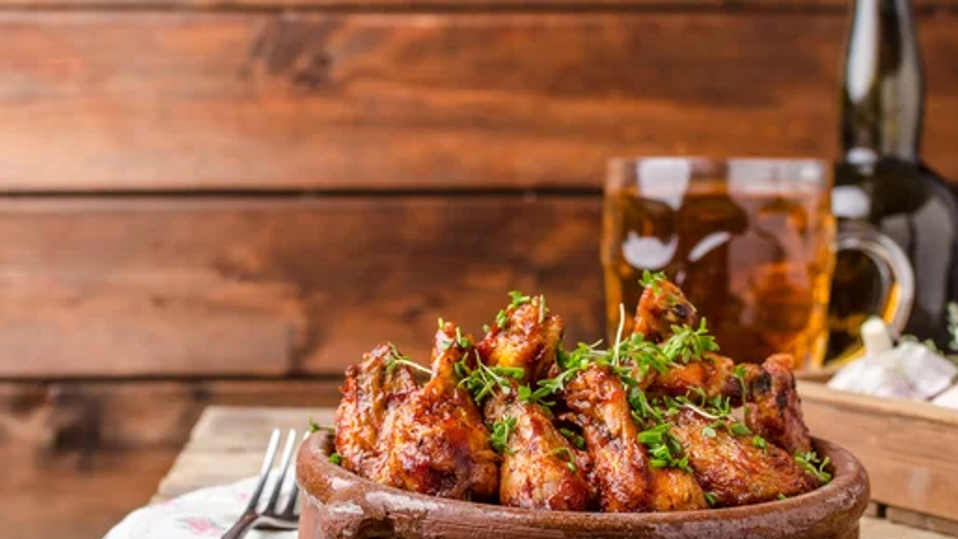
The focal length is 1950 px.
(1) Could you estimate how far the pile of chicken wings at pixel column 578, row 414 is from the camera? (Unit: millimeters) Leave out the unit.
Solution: 717
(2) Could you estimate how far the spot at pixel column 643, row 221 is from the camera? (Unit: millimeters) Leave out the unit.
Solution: 1040
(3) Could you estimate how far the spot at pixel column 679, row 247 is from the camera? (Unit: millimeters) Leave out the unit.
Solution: 1026
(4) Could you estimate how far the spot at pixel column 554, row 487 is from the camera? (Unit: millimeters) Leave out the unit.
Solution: 672
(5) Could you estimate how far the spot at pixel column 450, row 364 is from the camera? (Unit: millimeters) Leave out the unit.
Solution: 715
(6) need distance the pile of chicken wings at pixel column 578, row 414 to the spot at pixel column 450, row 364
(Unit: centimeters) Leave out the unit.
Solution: 5
